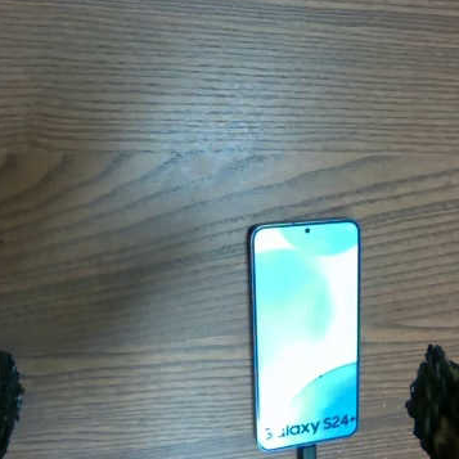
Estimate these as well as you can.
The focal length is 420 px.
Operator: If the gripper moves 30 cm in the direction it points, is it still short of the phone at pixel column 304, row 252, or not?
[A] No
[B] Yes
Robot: A
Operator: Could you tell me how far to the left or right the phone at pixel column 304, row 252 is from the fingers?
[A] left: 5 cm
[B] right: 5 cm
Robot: B
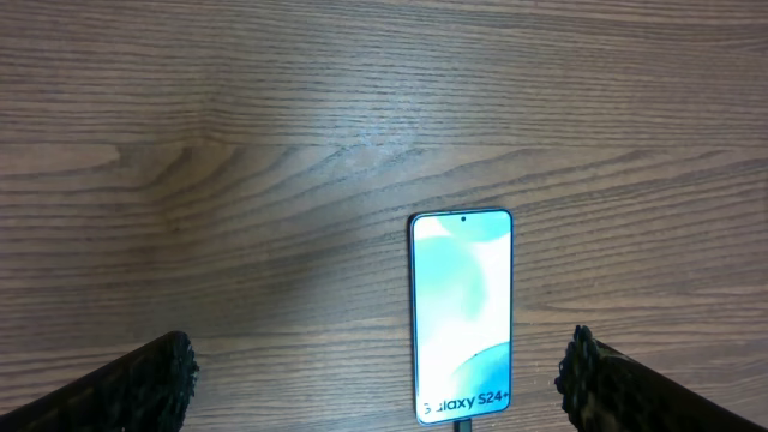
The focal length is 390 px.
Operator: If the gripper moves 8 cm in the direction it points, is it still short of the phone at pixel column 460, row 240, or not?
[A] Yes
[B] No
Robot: A
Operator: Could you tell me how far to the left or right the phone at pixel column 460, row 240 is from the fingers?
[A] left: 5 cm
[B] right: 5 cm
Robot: B
